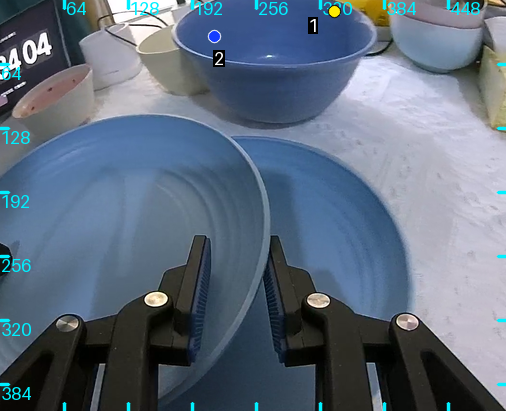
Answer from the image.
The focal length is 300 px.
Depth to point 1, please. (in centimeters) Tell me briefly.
Maybe 23 cm.
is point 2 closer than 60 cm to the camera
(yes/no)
yes
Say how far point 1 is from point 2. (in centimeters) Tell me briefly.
~12 cm
